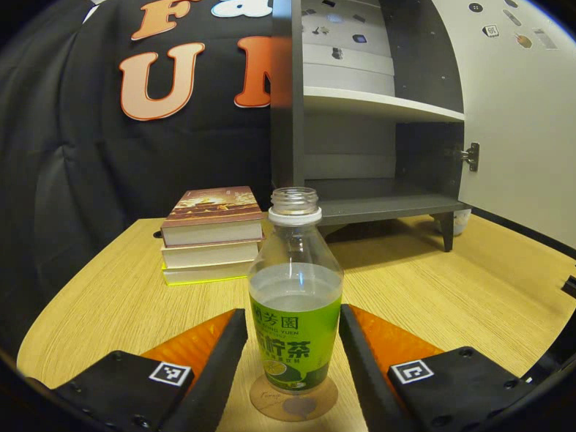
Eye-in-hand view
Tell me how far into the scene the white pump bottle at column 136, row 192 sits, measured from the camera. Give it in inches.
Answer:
Not found
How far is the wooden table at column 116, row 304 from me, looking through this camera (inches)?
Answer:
About 11.4 inches
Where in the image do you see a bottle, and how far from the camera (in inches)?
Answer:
column 296, row 304, 4.5 inches
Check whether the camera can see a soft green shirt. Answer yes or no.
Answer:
No
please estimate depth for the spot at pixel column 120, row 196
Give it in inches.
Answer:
About 28.1 inches
